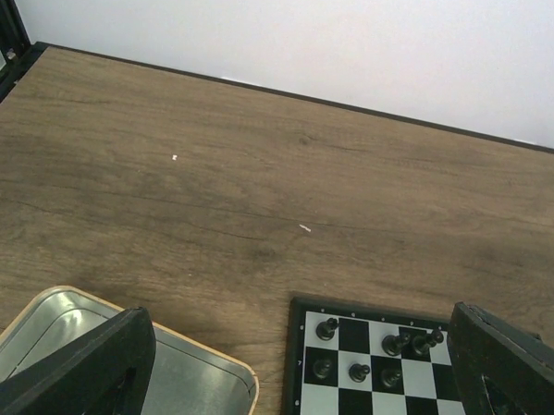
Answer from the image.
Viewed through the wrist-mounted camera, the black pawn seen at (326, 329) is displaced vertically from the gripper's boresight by 18 centimetres down.
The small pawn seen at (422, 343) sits 35 centimetres from the camera.
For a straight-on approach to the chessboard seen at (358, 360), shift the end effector 5 centimetres right and 21 centimetres down.
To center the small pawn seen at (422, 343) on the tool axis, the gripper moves 12 centimetres right and 21 centimetres down.
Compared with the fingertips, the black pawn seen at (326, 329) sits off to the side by 2 centimetres right.
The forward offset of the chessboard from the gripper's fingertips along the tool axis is 17 centimetres.
